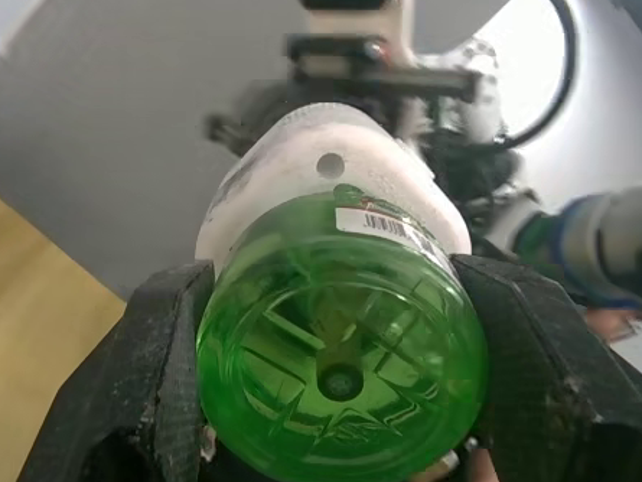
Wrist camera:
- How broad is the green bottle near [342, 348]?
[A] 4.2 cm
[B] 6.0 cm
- [A] 4.2 cm
